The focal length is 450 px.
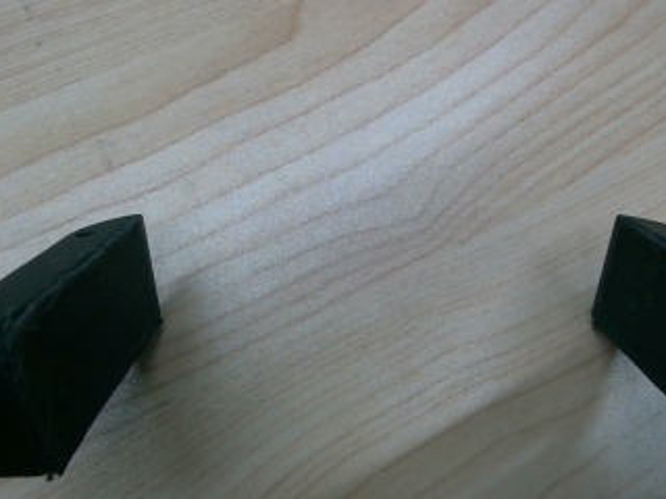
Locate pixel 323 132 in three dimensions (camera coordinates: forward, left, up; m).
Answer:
(0.115, 0.002, 0.030)

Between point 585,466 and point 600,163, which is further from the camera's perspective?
point 600,163

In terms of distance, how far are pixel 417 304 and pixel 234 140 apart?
0.199 feet

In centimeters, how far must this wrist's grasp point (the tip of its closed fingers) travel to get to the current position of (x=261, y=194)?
2.7

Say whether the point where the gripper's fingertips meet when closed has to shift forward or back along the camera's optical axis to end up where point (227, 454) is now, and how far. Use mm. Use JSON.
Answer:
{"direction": "back", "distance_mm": 18}

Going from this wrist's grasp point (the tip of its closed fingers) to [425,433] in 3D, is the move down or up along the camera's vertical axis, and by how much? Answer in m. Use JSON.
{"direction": "down", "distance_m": 0.042}

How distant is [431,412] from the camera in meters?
0.091

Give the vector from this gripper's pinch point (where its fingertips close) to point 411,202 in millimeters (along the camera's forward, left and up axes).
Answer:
(0, -10, 7)

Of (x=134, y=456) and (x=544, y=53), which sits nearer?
(x=134, y=456)

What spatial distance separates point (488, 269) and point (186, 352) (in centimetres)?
6.9

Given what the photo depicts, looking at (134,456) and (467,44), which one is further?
(467,44)

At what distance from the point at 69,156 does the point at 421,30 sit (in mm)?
99

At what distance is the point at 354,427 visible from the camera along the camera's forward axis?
0.298ft

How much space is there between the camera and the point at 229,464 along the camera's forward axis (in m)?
0.089

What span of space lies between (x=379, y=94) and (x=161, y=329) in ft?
0.258

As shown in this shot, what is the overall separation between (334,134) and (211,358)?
0.201 ft

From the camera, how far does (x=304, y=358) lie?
0.314 ft

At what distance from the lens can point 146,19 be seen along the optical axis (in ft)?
0.421

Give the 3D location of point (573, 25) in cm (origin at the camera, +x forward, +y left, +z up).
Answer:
(12.6, -6.9, 6.4)

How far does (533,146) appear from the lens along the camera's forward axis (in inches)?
4.43

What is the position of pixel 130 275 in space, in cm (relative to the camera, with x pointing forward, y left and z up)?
(7.9, 3.5, -0.4)

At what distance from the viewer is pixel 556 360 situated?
0.310ft

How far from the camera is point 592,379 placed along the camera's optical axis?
0.305 feet

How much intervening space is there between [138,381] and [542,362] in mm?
85

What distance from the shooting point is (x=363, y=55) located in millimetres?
123
